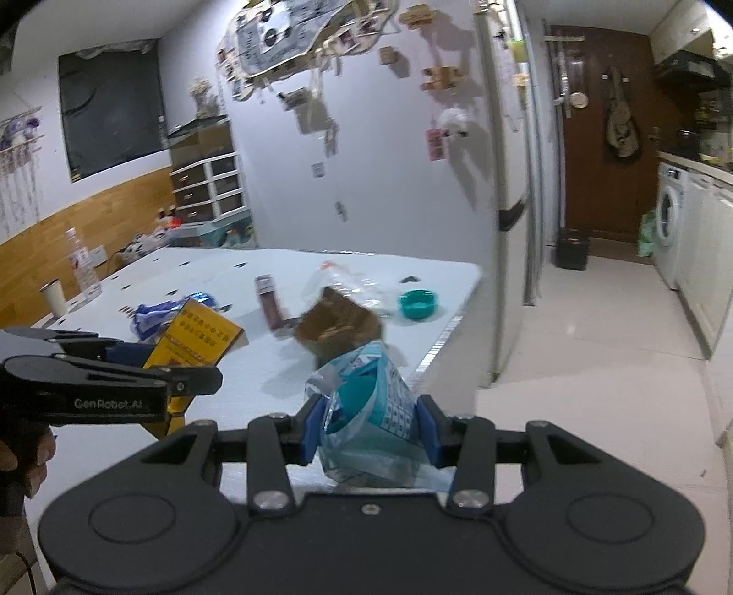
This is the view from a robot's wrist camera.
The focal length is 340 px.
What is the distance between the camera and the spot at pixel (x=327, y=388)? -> approx. 5.6 in
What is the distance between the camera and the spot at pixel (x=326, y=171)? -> approx. 47.6 in
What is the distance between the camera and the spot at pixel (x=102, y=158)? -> approx. 48.0 in
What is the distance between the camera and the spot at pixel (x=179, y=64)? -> approx. 49.2 in
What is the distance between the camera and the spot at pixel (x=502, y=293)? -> approx. 44.8 in
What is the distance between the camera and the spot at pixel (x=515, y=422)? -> approx. 45.0 in
